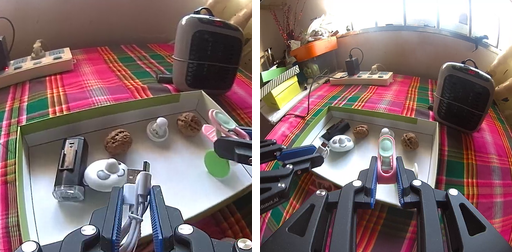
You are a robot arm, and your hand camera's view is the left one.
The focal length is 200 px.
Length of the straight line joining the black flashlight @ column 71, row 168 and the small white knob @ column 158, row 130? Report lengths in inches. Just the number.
4.1
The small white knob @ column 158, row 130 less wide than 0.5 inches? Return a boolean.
False
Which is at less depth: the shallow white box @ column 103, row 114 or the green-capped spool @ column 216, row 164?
green-capped spool
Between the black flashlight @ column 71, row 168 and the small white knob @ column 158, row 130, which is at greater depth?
small white knob
